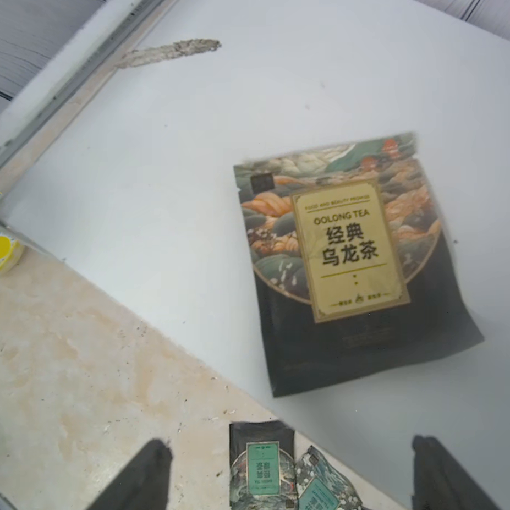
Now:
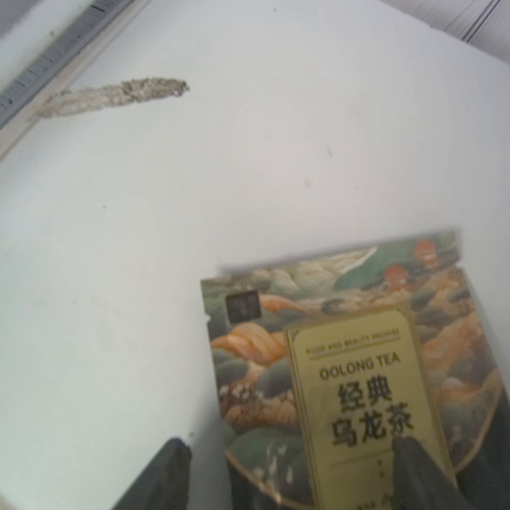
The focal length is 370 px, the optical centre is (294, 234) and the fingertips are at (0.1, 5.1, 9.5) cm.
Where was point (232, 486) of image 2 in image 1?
[257, 287]
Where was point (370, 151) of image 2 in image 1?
[355, 84]
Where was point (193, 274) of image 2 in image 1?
[227, 164]
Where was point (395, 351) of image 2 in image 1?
[366, 208]
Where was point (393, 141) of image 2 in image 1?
[372, 76]
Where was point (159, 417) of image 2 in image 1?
[208, 250]
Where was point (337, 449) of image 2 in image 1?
[325, 267]
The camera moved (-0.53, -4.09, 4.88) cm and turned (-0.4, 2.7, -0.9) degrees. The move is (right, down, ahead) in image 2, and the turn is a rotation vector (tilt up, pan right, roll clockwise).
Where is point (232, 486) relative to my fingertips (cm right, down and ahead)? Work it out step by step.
Match in image 1: (257, 287)
Lens distortion: small
With the camera's turn undone = (257, 287) rotated by (0.4, -2.7, 0.9) degrees = (239, 284)
Parallax in y = 284 - 486 = -202 px
Pixels from centre = 284 - 234 = 50 px
Depth = (focal length * move down - pixels from centre * move ahead) / parallax = (370 * (-4.09) - 50 * 4.88) / (-202) = (-1513.3 - 244) / (-202) = -1757.3 / (-202) = 8.7 cm
Right of the camera: about -1.4 cm
Down from the camera: about 5.5 cm
From the fingertips = (right, down, depth) - fingertips = (-1.4, 5.5, 8.7) - (0.1, 5.1, 9.5) = (-1.5, 0.4, -0.8) cm
Is that point where the fingertips would close? yes
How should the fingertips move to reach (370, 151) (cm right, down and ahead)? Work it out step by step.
Match in image 1: (355, 84)
Lens distortion: small, but non-square pixels can throw off triangulation
Depth: about 13.1 cm
Right of the camera: about 2.7 cm
Down from the camera: about -2.7 cm
From the fingertips = (right, down, depth) - fingertips = (2.7, -2.7, 13.1) - (0.1, 5.1, 9.5) = (2.6, -7.8, 3.6) cm
Is that point where the fingertips would close? no
